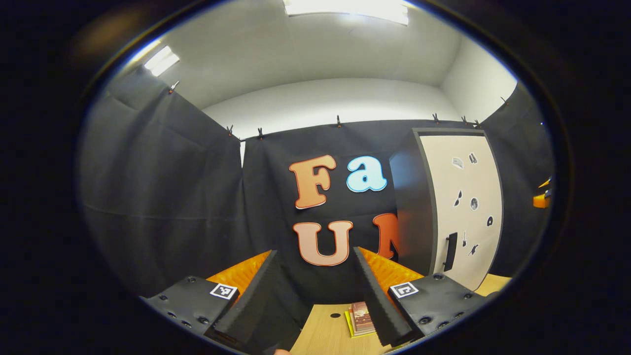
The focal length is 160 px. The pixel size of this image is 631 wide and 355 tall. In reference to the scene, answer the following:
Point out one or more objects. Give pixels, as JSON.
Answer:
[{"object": "counter", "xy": [325, 335]}, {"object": "coaster", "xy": [361, 318]}, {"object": "cabinet", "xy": [453, 206]}]

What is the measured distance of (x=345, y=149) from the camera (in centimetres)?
92.9

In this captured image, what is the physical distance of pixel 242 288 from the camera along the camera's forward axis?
7.4 centimetres

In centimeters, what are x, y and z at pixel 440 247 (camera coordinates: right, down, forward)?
(40.0, 24.8, 33.6)

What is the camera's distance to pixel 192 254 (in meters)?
0.397

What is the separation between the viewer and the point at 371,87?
1466mm

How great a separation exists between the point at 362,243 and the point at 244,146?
1015 millimetres

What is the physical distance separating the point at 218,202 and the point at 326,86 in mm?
1679

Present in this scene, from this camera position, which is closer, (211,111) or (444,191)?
(444,191)

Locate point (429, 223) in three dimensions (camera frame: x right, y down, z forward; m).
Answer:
(0.340, 0.149, 0.359)

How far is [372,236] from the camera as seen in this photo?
0.748 meters

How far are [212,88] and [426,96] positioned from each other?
2.813m

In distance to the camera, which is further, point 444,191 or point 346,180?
point 346,180

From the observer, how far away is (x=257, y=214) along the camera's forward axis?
881 mm

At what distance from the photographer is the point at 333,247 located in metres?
0.782

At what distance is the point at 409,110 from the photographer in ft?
4.394

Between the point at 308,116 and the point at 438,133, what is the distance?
1232 millimetres

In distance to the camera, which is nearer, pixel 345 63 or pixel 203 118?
pixel 203 118
